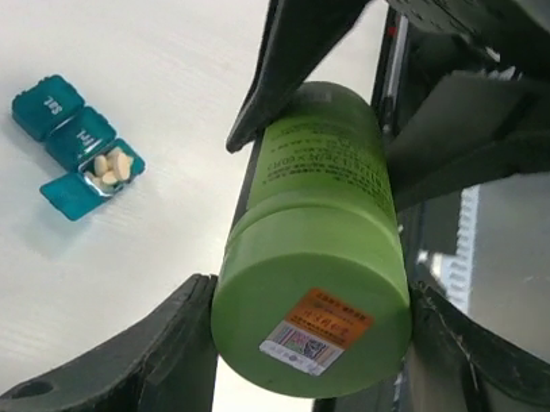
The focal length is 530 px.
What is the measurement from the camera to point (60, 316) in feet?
1.151

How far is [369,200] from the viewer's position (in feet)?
0.454

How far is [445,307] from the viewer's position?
0.112 m

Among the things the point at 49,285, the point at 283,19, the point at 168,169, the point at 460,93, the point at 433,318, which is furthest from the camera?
the point at 168,169

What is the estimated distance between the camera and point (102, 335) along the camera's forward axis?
1.174ft

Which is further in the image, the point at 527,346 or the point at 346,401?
the point at 527,346

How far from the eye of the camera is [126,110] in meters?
0.410

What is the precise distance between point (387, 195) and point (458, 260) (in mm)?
385

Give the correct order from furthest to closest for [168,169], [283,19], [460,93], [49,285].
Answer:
[168,169], [49,285], [460,93], [283,19]

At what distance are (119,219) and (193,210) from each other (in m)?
0.055

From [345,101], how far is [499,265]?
1.338 ft

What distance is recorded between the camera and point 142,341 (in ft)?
0.322

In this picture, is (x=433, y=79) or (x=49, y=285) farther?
(x=433, y=79)

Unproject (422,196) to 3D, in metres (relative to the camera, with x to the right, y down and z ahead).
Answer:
(0.052, -0.003, 0.185)

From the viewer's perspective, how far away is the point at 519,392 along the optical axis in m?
0.066

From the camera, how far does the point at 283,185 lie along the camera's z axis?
0.138 m

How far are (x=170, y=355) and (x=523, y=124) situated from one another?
11.0cm

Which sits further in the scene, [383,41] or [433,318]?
[383,41]

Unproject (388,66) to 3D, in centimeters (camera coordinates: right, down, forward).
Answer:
(11.7, -14.3, 54.2)

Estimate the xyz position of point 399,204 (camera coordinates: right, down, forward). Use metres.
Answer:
(0.046, 0.000, 0.192)

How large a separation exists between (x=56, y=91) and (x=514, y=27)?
316mm

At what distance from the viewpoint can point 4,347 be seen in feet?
1.093

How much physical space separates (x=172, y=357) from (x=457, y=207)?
0.473m
